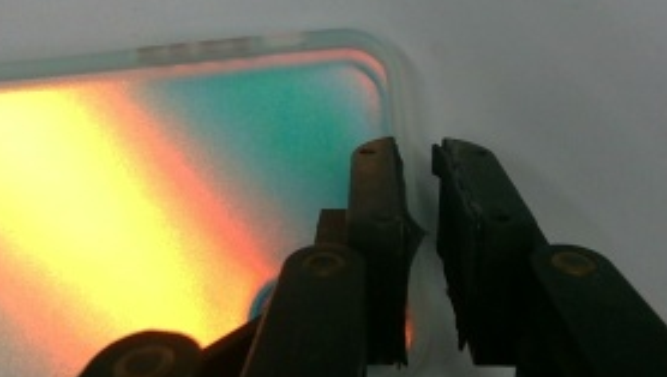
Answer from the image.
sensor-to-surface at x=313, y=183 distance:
11.6 cm.
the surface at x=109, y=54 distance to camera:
11.8 cm.
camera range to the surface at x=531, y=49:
11.4 cm.
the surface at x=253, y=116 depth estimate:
11.7 cm.
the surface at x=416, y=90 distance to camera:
11.5 cm.
